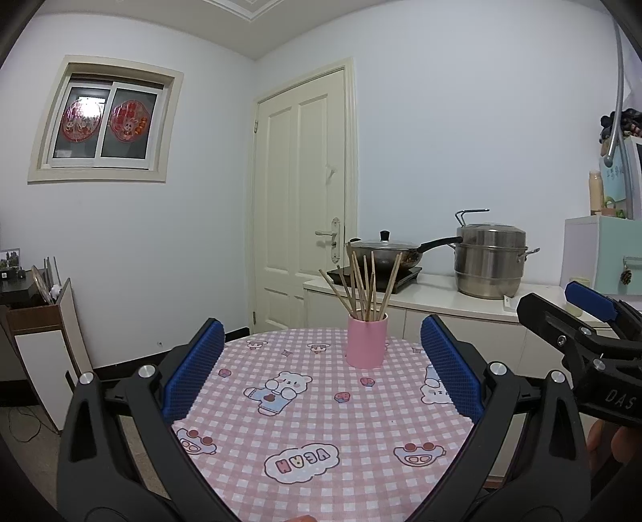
Let me know the depth of the pink checked cloth at pixel (305, 426). [feet]
Answer: 0.9
Check: the pink cup at pixel (366, 341) nearer than 0.7ft to camera? Answer yes or no.
Answer: no
How far into the scene is the closed door at pixel (305, 225), counting from the camera? [feet]
Answer: 5.0
Tell me which of pixel (417, 193) and pixel (179, 94) sits nearer to the lens.
Answer: pixel (417, 193)
